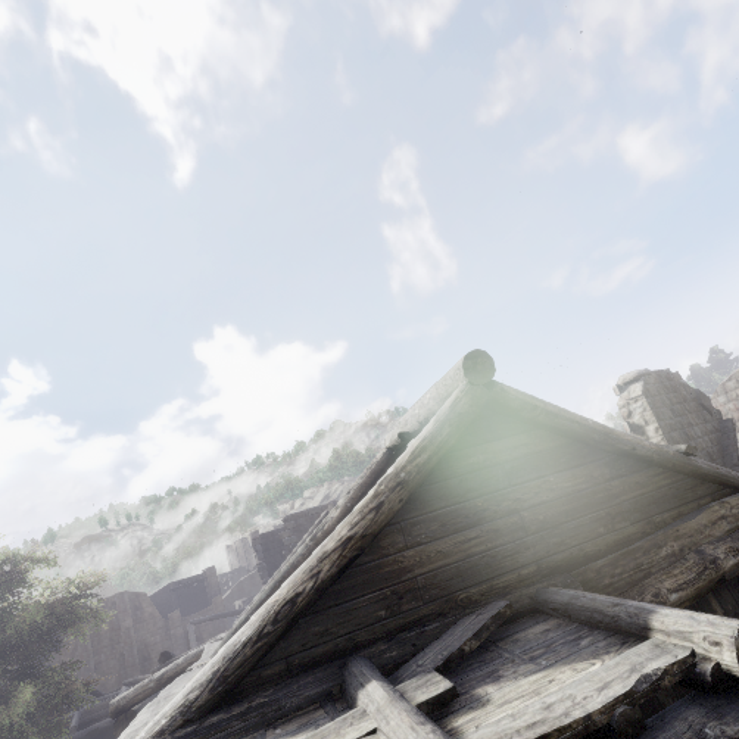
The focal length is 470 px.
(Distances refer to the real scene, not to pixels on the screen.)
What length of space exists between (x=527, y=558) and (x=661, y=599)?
166cm

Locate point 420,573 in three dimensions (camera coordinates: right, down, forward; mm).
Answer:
(571, 2284, 4988)

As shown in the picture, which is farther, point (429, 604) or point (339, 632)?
point (429, 604)

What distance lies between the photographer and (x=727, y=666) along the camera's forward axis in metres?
2.98

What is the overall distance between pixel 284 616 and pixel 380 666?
1.06 m

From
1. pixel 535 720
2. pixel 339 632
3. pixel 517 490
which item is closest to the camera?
pixel 535 720

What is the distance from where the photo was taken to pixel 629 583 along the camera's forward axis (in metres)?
5.36

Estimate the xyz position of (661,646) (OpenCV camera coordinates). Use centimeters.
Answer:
(225, 215, 334)

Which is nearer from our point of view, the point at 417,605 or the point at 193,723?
the point at 193,723

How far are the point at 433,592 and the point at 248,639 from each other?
196 cm

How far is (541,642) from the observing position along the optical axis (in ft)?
13.5

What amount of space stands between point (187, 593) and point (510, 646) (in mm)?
72622

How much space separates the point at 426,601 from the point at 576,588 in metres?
1.79

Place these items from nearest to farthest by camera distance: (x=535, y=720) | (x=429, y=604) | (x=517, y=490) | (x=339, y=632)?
(x=535, y=720) → (x=339, y=632) → (x=429, y=604) → (x=517, y=490)

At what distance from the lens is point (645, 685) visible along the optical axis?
2961 mm

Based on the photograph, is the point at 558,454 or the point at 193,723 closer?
the point at 193,723

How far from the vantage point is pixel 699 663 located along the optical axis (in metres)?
3.08

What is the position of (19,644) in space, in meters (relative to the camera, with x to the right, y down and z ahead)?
(-13.02, 10.41, 17.35)

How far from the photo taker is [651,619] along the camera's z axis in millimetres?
3623

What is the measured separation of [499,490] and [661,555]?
2.28m

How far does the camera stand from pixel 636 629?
369 centimetres

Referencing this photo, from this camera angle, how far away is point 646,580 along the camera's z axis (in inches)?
212

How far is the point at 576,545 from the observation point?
18.1 feet
